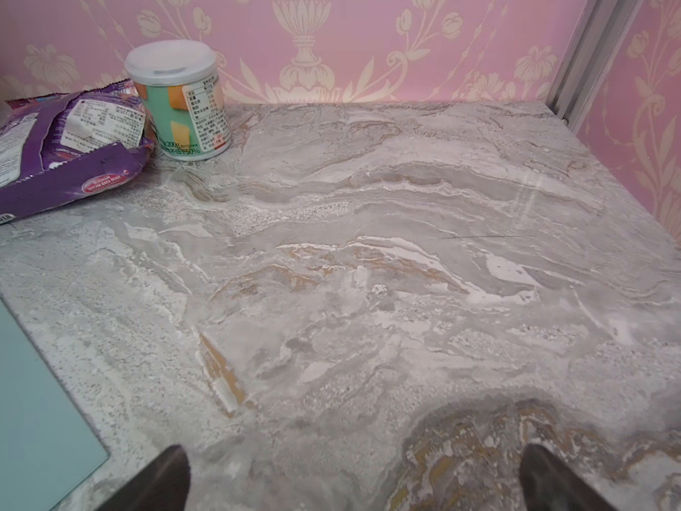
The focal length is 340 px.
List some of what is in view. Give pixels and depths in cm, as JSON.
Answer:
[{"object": "purple snack bag", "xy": [55, 164], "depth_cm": 24.6}, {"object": "lidded cup", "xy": [181, 102], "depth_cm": 27.8}]

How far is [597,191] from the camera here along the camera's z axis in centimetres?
28.9

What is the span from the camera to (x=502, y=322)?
0.664ft

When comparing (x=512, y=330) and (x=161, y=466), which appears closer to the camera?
(x=161, y=466)

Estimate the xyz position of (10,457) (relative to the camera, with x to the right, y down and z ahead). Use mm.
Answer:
(-148, 85, 155)

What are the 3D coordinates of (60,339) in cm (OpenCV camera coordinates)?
(-15.5, 4.4, 19.4)

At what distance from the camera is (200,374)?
0.181 meters

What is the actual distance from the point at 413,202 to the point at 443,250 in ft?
0.179

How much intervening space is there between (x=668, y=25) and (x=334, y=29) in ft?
1.060

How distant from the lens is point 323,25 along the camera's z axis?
1.253 feet

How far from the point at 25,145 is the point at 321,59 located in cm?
28.6

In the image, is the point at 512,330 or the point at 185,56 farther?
the point at 185,56

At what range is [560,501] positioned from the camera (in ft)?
0.235

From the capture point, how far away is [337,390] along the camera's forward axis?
0.175 m

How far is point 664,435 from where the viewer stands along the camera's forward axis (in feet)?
0.520

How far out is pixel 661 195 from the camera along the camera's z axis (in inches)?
12.81

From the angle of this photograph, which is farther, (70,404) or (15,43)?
(15,43)

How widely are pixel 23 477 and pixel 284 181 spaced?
0.227 meters
